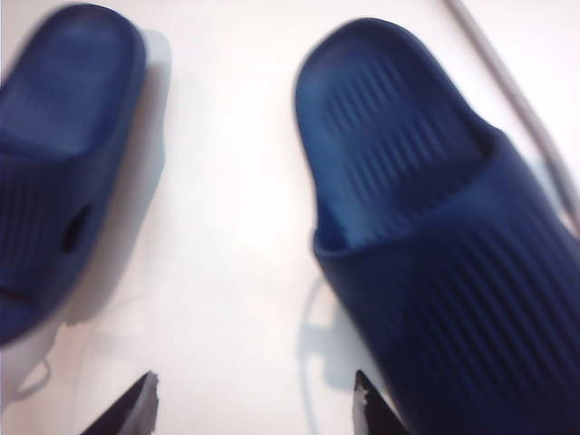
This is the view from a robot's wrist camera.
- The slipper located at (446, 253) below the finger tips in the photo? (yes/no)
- no
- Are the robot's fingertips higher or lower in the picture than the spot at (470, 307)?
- lower
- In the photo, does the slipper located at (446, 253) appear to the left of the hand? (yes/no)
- no
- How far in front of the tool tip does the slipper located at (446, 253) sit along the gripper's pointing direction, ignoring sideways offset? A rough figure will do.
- around 6 cm
